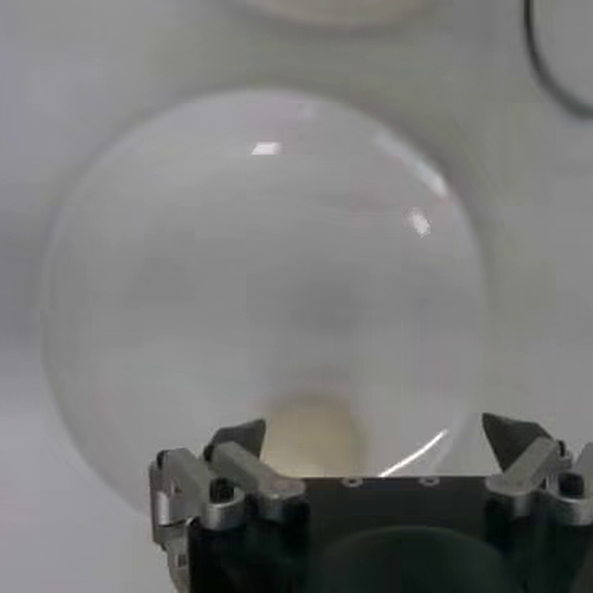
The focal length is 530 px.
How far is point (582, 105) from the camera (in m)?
0.46
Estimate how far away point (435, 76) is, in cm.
42.4
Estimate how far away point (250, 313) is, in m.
0.38
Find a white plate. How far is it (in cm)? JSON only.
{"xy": [265, 265], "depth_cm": 38.5}
